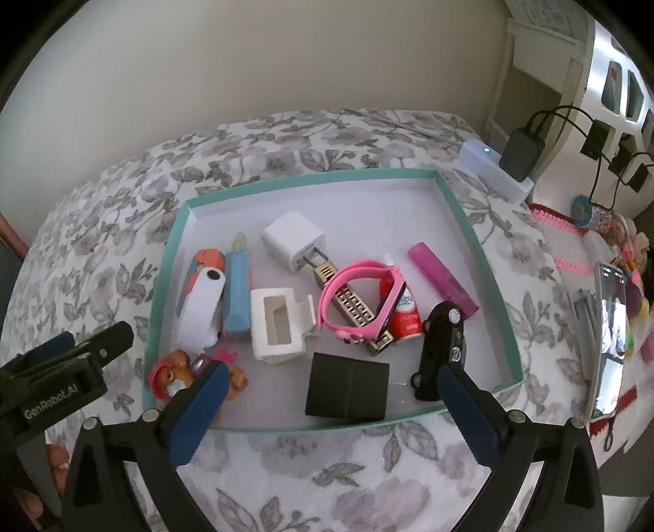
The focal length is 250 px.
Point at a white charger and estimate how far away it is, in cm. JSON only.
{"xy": [291, 237], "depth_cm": 20.6}
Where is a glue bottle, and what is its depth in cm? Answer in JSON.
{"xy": [405, 324], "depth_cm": 17.0}
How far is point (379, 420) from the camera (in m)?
0.142
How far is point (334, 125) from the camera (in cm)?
35.1
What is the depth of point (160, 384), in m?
0.146
